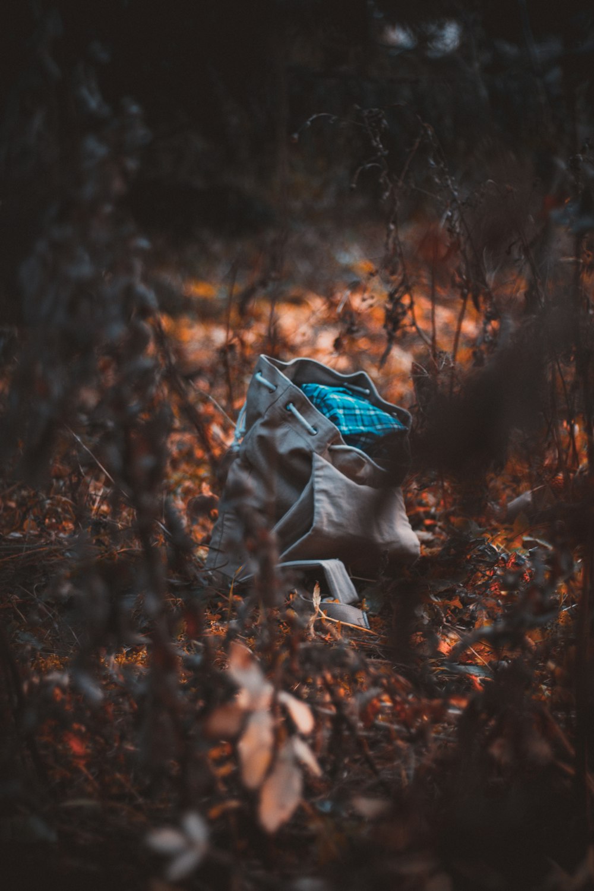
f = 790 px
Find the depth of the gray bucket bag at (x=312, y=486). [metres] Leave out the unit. 1.22
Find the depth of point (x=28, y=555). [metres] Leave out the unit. 1.30
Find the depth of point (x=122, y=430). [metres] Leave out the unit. 0.67
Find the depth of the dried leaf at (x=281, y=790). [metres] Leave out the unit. 0.66
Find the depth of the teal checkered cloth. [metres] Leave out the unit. 1.33
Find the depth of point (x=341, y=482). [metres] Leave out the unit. 1.23
